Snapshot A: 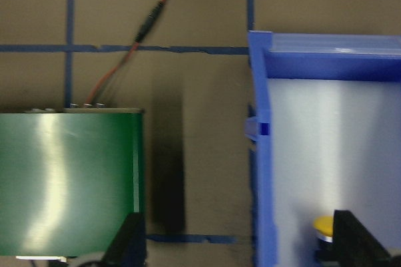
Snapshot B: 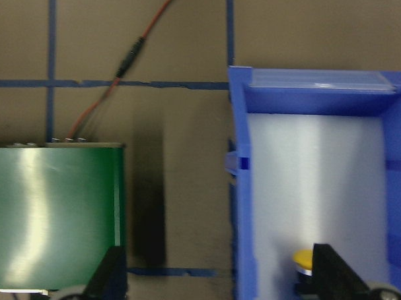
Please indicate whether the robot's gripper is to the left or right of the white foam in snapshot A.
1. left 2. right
1
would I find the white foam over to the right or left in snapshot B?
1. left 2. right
2
